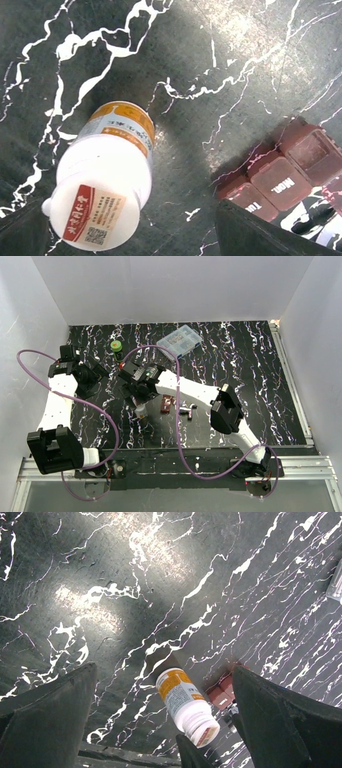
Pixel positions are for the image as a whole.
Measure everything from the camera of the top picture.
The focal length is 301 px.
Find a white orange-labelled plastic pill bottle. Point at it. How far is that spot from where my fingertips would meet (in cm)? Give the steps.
Where the fingertips would meet: at (131, 205), depth ~ 14.9 cm
White orange-labelled plastic pill bottle: at (100, 185), depth ~ 12.4 cm
Forward = object depth - fingertip depth = 12.4 - 14.9 = -2.5 cm
Right of the fingertips ~ -1.2 cm
Down from the fingertips ~ -1.2 cm
Straight-line distance = sqrt(forward**2 + right**2 + down**2) = sqrt((-2.5)**2 + (-1.2)**2 + (-1.2)**2) = 3.0 cm
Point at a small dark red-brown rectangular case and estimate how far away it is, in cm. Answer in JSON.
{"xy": [284, 174], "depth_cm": 20.6}
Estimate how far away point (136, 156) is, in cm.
14.9
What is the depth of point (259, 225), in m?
0.105
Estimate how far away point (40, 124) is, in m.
0.230
